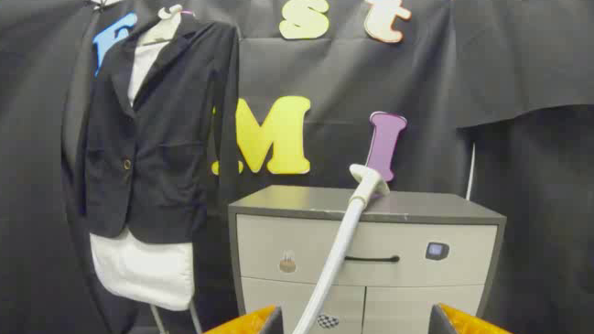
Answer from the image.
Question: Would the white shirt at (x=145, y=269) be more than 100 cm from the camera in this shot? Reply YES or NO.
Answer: NO

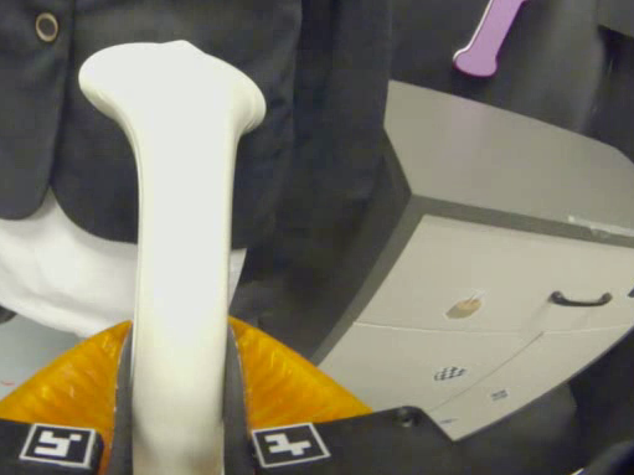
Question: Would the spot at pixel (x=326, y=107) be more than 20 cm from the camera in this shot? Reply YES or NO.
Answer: YES

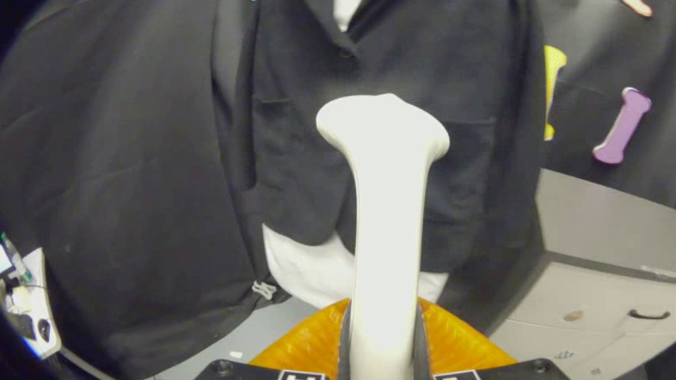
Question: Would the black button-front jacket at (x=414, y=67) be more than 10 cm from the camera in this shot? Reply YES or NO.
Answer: YES

